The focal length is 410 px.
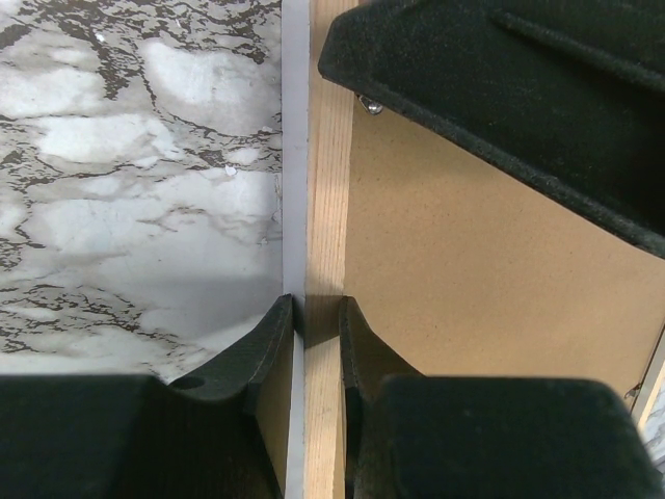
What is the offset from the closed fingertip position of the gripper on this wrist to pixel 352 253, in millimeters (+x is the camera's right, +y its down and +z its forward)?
(13, -19, 2)

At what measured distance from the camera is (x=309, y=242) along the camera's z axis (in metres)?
0.129

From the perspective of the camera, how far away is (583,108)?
0.243 feet

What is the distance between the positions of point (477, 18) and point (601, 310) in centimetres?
25.3

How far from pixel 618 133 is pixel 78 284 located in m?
0.140

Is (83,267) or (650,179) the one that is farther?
(83,267)

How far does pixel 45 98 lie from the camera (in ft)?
0.332

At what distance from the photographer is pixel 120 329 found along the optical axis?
0.428 feet

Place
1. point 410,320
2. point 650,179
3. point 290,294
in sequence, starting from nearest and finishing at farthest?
point 650,179 → point 290,294 → point 410,320

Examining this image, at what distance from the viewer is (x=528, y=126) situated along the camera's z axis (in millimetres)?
78

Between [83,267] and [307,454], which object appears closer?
[83,267]

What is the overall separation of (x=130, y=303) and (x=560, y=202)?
12.3cm

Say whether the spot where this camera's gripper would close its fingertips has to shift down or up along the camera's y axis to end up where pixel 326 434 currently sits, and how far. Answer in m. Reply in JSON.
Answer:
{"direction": "down", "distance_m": 0.054}

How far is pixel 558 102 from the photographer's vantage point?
7.5 centimetres

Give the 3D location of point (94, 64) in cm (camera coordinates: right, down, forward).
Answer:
(-6.2, -4.9, 10.4)

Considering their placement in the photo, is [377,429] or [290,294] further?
[290,294]

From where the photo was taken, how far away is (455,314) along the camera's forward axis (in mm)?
193

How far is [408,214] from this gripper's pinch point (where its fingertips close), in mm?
50

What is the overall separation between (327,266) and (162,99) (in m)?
0.070

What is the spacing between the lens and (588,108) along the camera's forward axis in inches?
2.90

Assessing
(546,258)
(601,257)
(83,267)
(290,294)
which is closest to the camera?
(83,267)

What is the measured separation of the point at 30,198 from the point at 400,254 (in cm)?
12.1

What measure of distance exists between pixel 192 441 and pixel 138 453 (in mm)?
13

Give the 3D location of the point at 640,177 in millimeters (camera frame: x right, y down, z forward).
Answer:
(55, -14, 73)

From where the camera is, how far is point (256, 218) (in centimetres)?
13.9

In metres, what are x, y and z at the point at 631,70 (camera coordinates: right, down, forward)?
(0.049, -0.031, 0.067)

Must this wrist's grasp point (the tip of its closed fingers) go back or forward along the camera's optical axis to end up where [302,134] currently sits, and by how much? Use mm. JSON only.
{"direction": "back", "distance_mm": 29}
